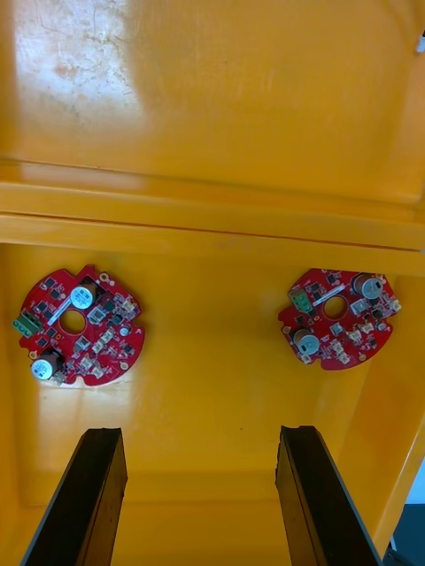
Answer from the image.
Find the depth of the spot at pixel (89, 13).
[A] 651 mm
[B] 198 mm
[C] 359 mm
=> B
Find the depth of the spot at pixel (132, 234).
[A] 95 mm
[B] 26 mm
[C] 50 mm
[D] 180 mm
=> D
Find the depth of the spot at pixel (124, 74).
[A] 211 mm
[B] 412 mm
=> A
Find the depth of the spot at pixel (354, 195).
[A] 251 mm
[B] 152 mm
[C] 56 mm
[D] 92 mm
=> A
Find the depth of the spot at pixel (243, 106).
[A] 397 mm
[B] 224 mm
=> B
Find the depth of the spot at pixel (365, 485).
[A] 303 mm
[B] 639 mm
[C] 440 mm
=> A
